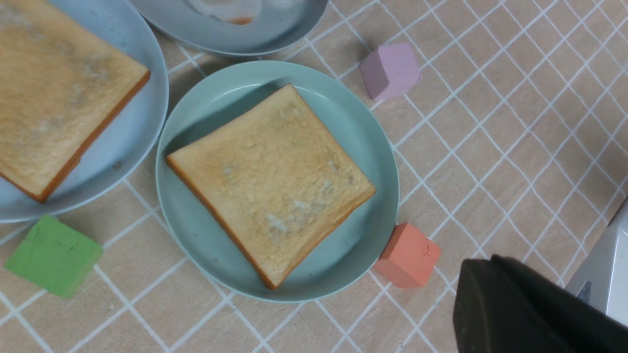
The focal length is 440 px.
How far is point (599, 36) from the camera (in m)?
0.582
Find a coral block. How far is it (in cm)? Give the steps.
Position in the image: (409, 255)
Edges: (394, 285), (422, 234)
Size in pixels = √((422 − 394)² + (285 − 234)²) = 58 px
True size ≈ 4.8 cm
Distance from the camera = focal length × true size / size in pixels = 440 × 4.8 / 58 = 36.4 cm
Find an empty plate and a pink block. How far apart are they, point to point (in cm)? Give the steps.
Empty plate: pixel (363, 127), depth ≈ 38.1 cm
Pink block: pixel (391, 70), depth ≈ 38.4 cm
Offset across the image ≈ 5.5 cm
Depth offset = 38.4 − 38.1 = 0.3 cm
Distance = √(offset across the image² + depth offset²) = √(5.5² + 0.3²) = 5.5 cm
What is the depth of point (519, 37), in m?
0.524
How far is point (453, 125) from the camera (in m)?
0.442
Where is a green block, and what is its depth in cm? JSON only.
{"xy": [51, 255], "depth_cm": 25.3}
